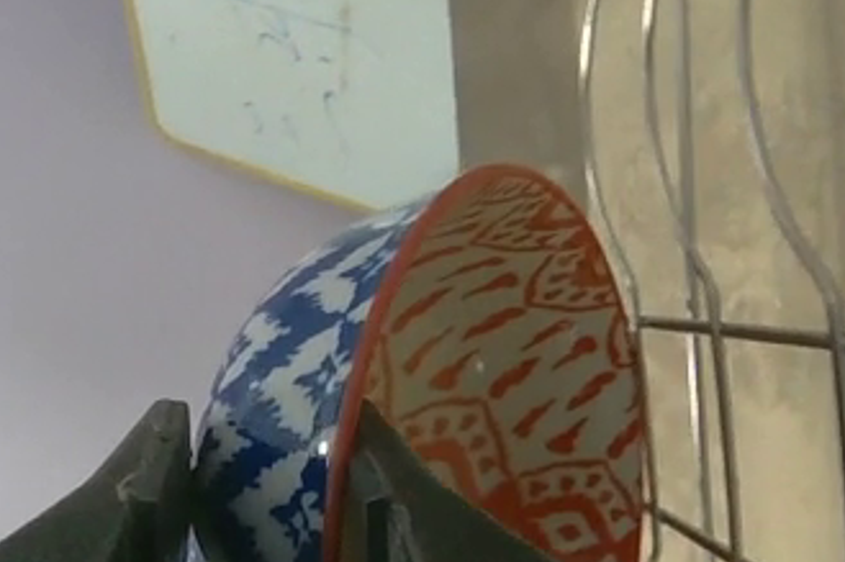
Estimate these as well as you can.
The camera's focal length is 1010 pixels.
How much approach distance remains between the fingertips and the bowl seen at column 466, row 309? 4.4 cm
pointing line of jaws within 2 cm of the bowl no
